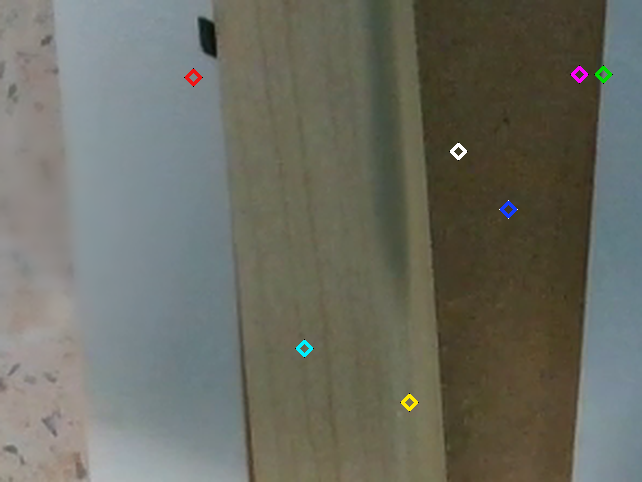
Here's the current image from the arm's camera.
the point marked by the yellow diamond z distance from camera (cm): 10
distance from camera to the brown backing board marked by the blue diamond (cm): 11
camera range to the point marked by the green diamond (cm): 11
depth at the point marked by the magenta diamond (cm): 11
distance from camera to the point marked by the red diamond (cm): 10
